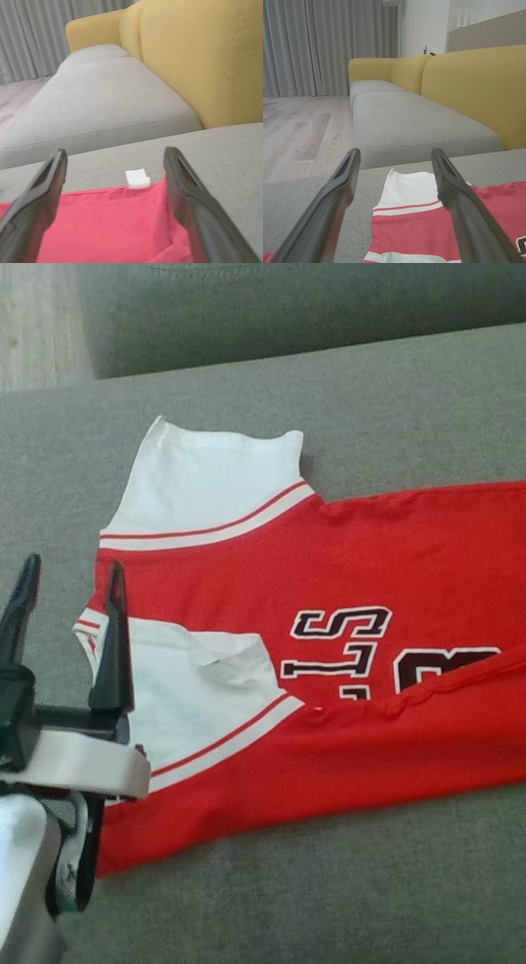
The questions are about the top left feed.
The surface at <213, 207> appears at a camera distance of 77 millimetres.
The surface at <29, 202> appears at a camera distance of 75 millimetres.
The surface at <63, 262> appears at a camera distance of 212 millimetres.
The surface at <121, 72> appears at a camera distance of 1059 millimetres.
The surface at <201, 90> appears at a camera distance of 660 millimetres.
The surface at <130, 243> appears at a camera distance of 219 millimetres.
From the lens, the surface at <254, 72> is about 528 millimetres away.
Between the surface at <121, 72> and the surface at <130, 243>, the distance is 914 millimetres.
